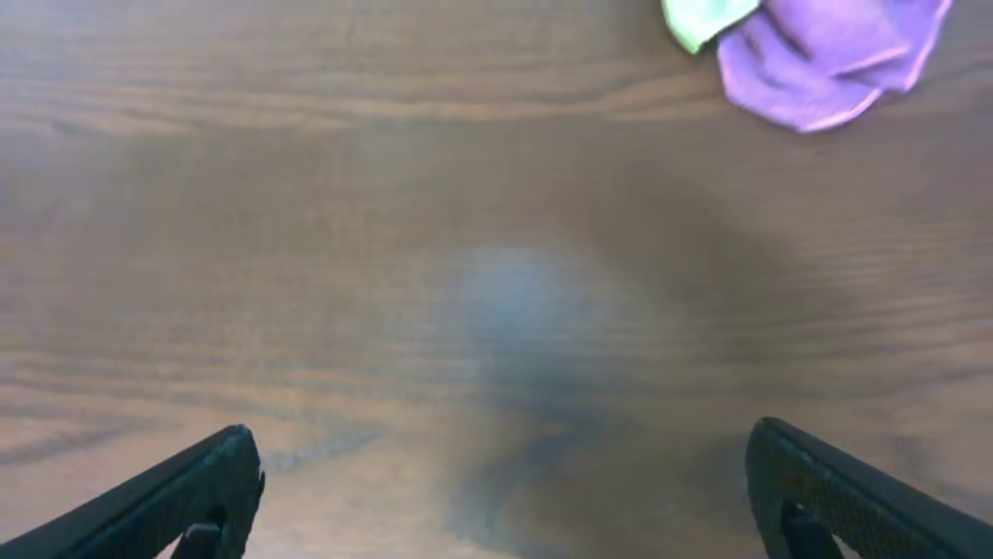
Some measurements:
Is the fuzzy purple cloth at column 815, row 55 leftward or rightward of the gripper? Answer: right
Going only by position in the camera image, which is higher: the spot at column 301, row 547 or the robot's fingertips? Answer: the robot's fingertips
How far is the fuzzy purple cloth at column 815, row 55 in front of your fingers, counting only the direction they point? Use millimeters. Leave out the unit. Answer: 231
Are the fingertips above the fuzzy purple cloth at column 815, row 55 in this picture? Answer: no
